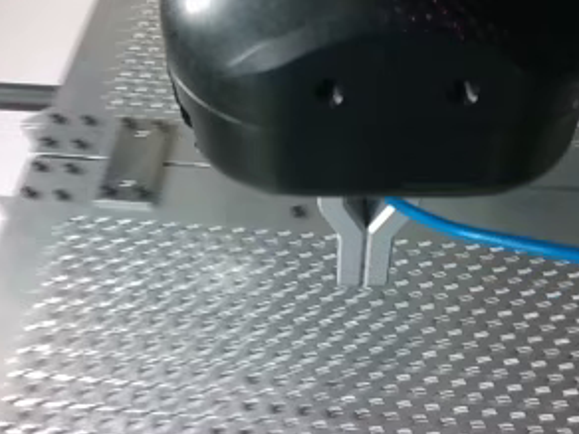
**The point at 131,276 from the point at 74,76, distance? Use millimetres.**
About 254 mm

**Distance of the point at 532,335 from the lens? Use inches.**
About 17.8 in

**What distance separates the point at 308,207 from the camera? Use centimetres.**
About 53.1 cm

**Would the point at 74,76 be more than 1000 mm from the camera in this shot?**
No

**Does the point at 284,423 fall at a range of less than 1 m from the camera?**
Yes

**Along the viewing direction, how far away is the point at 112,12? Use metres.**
About 0.695 m

